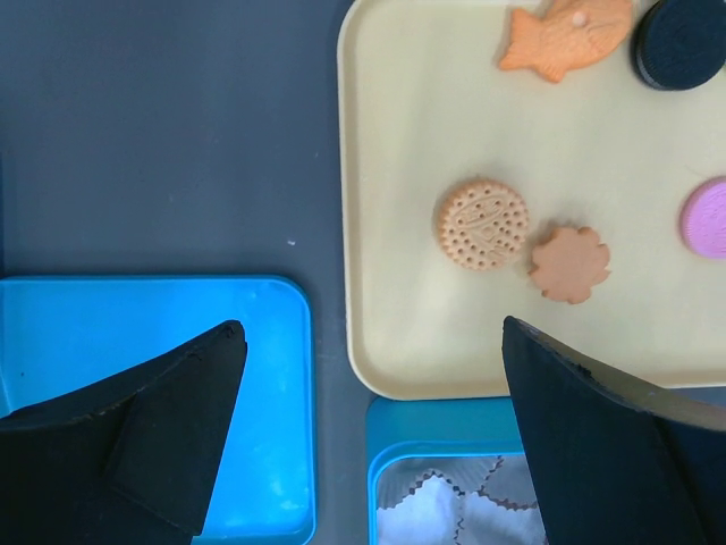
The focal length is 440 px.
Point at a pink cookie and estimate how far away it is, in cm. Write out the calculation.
Pixel: (705, 210)
Edge pixels: (703, 184), (703, 256)
Size in pixels = 256 - 184 = 72 px
Physical size ≈ 4.0 cm
Depth = focal length * physical size / size in pixels = 440 * 4.0 / 72 = 24.4 cm
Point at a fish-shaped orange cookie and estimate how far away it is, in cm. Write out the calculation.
Pixel: (579, 33)
Edge pixels: (511, 41), (622, 41)
Size in pixels = 622 - 511 = 111 px
Physical size ≈ 5.2 cm
Depth = focal length * physical size / size in pixels = 440 * 5.2 / 111 = 20.6 cm
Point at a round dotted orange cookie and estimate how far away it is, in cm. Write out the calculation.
Pixel: (482, 215)
Edge pixels: (468, 267), (496, 182)
Size in pixels = sqrt((496 - 468)^2 + (267 - 182)^2) = 89 px
Physical size ≈ 4.7 cm
Depth = focal length * physical size / size in pixels = 440 * 4.7 / 89 = 23.2 cm
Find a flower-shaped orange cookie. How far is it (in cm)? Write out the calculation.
Pixel: (571, 261)
Edge pixels: (542, 291), (599, 237)
Size in pixels = sqrt((599 - 542)^2 + (291 - 237)^2) = 79 px
Physical size ≈ 4.2 cm
Depth = focal length * physical size / size in pixels = 440 * 4.2 / 79 = 23.4 cm
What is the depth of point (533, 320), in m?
0.262
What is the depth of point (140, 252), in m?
0.244
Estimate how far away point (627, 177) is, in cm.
24.2
